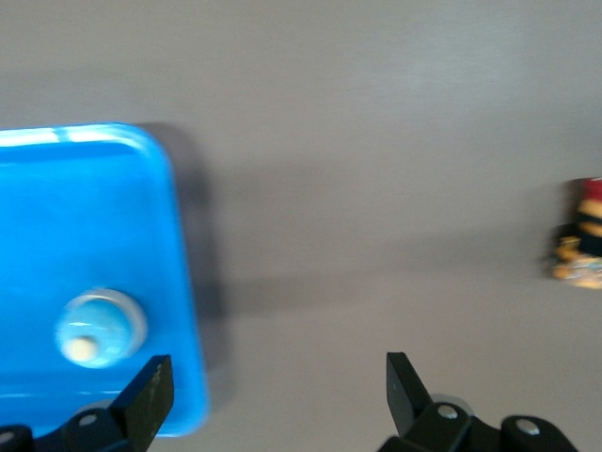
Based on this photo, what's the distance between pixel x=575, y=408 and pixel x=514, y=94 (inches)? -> 11.0 inches
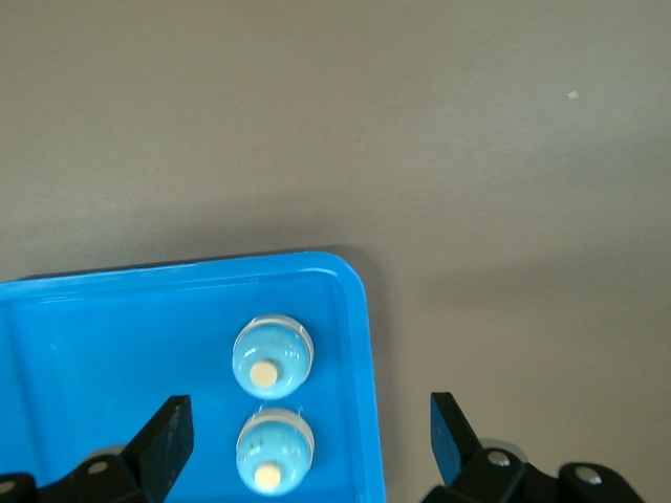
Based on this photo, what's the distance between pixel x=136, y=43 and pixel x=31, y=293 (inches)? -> 8.2 inches
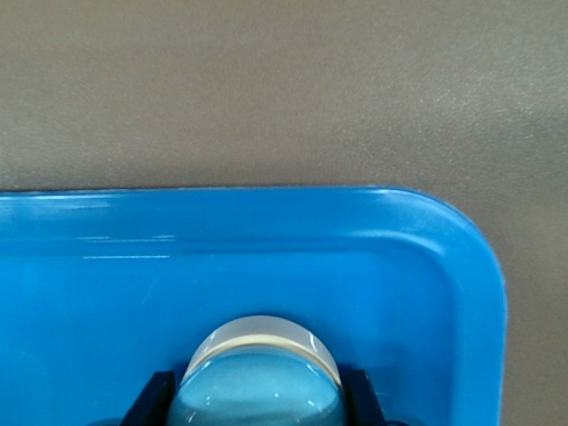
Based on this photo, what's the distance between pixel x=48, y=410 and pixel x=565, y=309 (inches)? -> 7.6 inches
